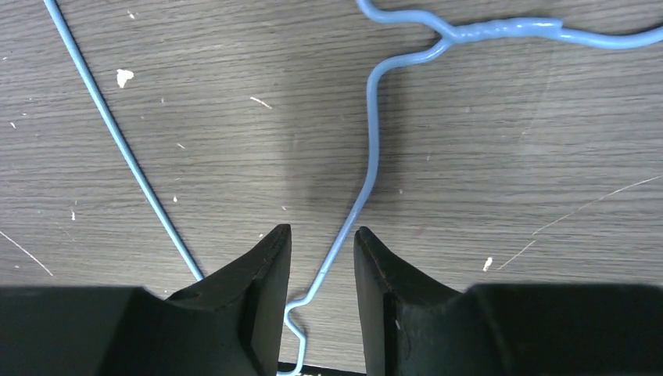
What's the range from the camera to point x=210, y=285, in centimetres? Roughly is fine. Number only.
8
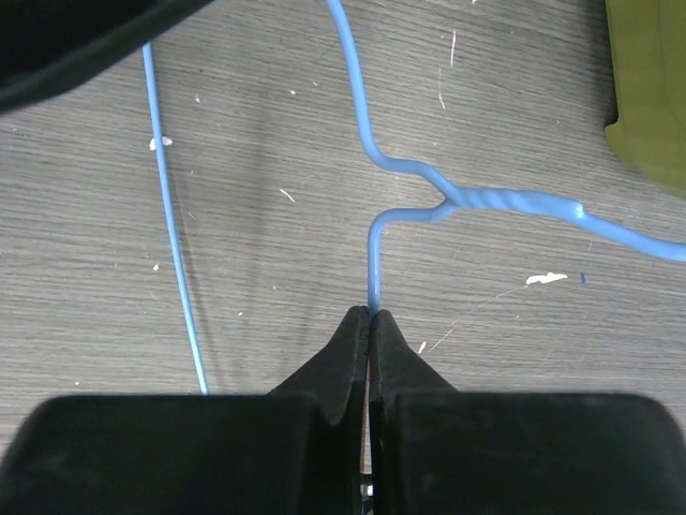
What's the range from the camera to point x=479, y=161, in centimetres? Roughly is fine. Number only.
26
